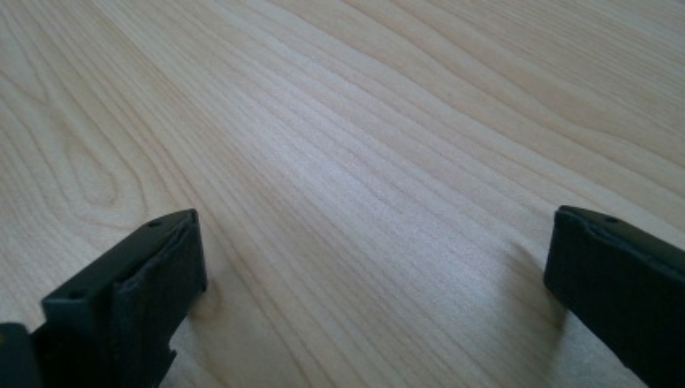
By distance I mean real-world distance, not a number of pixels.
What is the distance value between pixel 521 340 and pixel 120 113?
0.469 ft

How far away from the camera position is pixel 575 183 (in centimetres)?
10.9

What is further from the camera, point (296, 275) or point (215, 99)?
point (215, 99)

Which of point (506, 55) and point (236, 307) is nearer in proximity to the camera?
point (236, 307)

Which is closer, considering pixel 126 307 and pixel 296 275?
pixel 126 307

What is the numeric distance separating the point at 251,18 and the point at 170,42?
34mm

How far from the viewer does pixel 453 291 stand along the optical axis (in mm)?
94

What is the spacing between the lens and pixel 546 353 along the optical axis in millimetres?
87

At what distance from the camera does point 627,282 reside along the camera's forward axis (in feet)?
0.208

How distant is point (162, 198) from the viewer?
10.7cm

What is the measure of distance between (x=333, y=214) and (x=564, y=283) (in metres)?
0.060

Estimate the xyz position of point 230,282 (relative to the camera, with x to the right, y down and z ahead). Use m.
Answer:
(-0.030, 0.024, 0.095)

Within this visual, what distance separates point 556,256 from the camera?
79 mm

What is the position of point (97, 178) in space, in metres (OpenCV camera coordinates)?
(-0.077, -0.005, 0.110)

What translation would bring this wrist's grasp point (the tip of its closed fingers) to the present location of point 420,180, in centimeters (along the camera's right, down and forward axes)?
(1.6, -1.1, -0.3)

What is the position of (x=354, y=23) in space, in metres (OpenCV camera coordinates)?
(0.005, -0.069, 0.143)

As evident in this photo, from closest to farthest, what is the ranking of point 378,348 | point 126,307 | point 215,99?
point 126,307, point 378,348, point 215,99

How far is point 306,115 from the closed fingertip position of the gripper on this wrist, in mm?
41

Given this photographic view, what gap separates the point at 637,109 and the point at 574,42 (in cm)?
3.6

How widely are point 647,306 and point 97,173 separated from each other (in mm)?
142

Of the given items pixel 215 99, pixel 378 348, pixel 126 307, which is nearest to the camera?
pixel 126 307

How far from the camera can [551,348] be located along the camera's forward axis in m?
0.087

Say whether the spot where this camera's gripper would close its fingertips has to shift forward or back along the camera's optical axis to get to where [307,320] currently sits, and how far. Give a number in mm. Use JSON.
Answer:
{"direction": "back", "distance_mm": 22}

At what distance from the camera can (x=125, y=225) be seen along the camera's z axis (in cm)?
10.3

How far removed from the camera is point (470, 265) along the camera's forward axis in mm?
97

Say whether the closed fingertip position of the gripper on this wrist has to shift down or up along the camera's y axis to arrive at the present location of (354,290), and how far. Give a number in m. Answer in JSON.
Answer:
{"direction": "down", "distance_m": 0.019}

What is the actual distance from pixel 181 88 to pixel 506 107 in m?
0.116
